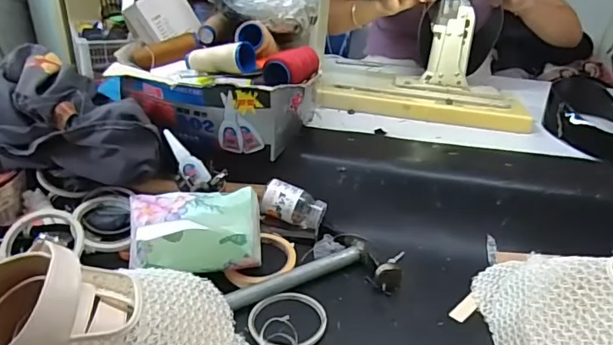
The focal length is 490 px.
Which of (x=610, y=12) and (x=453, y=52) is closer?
(x=453, y=52)

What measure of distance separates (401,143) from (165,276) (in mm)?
452

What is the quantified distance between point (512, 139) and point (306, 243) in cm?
40.5

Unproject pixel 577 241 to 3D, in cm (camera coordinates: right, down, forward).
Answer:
(37.4, 9.5, 66.9)

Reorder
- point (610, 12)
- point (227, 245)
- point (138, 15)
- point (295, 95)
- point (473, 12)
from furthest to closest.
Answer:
1. point (610, 12)
2. point (473, 12)
3. point (138, 15)
4. point (295, 95)
5. point (227, 245)

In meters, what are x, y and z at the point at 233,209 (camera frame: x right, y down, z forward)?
(-0.085, 0.043, 0.567)

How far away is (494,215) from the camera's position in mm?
686

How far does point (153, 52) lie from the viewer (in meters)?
0.74

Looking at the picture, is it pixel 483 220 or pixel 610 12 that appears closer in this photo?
pixel 483 220

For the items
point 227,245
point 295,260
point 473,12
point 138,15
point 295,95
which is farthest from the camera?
point 473,12

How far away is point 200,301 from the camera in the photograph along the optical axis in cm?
47.4

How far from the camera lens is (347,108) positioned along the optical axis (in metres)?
0.88

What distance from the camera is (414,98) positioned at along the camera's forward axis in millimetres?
883

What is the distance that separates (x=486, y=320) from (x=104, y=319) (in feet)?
1.34

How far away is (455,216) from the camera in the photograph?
0.68m

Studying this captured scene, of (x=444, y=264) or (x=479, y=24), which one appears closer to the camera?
(x=444, y=264)

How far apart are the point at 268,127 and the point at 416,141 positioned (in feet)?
0.84

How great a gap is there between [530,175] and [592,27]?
180.7 cm

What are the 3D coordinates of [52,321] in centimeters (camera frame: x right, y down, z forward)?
(-19.3, 11.3, 37.4)

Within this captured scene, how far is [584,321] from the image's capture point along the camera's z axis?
1.463ft

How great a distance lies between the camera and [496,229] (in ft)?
2.24

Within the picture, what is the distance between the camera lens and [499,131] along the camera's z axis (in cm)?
82.7

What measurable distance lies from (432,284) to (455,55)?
1.594 ft
